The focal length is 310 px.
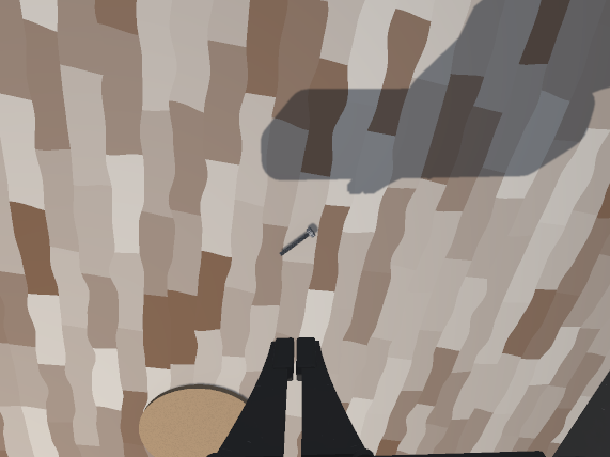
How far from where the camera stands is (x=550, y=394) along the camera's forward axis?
0.900 ft

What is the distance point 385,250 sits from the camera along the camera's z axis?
0.719 feet

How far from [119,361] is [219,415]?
0.306ft

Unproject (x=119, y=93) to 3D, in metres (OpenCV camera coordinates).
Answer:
(-0.104, -0.076, 0.180)

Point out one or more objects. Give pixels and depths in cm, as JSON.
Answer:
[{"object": "coaster", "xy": [189, 422], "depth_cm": 26.5}, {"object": "bolt", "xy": [299, 240], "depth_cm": 20.9}]

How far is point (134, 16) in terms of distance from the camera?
168 mm

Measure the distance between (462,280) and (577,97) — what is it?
0.135 meters

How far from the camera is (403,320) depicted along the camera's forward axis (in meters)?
0.241

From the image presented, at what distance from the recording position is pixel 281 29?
0.172m

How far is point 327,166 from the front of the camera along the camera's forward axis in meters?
0.198

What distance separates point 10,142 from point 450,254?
287mm

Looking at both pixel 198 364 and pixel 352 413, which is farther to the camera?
pixel 352 413

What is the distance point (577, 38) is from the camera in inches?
6.96

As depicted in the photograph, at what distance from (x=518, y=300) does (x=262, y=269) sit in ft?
0.654

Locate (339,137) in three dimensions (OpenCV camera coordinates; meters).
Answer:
(0.021, -0.056, 0.192)

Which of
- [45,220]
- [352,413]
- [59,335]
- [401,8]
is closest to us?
[401,8]

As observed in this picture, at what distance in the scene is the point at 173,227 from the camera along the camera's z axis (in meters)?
0.209

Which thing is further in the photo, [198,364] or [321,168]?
[198,364]
